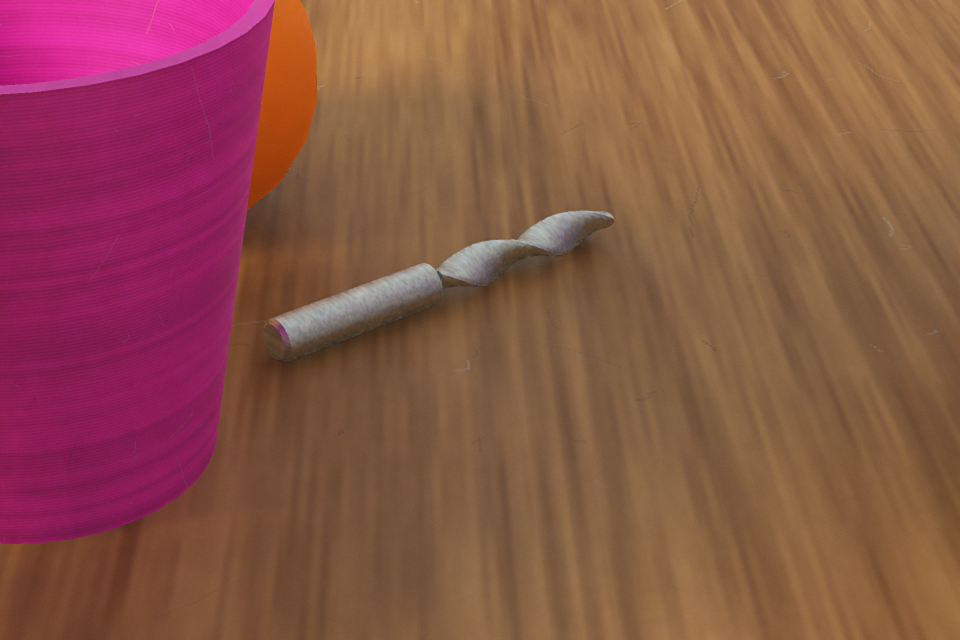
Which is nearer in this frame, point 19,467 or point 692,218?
point 19,467

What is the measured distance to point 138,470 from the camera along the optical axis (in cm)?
27.8

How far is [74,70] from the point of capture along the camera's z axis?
305 millimetres

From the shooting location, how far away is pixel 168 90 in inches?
9.50

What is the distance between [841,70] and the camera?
0.465m

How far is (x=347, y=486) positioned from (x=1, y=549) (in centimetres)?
5.5

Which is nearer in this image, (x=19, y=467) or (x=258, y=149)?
(x=19, y=467)

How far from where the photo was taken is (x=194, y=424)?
28.5 cm

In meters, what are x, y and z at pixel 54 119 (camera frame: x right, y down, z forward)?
(-0.055, -0.026, 0.234)

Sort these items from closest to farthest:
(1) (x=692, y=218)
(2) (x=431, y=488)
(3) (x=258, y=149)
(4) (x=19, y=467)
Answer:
(4) (x=19, y=467) < (2) (x=431, y=488) < (3) (x=258, y=149) < (1) (x=692, y=218)

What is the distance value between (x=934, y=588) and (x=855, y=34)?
24.7 centimetres

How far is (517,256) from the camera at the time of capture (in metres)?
0.357

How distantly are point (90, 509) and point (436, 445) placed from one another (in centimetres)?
6.0

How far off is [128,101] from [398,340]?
0.108 metres

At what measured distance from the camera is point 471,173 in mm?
402

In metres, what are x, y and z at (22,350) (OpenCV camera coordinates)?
(-0.065, 0.004, 0.254)

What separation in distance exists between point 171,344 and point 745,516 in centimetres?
9.6

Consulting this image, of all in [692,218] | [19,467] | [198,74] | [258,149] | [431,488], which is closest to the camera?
[198,74]

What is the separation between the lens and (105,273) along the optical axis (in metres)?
0.252

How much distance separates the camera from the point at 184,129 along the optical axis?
0.247 meters

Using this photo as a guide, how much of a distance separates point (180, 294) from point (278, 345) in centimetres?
6.1

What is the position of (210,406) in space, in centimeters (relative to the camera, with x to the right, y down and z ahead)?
(-4.3, 1.4, 28.9)
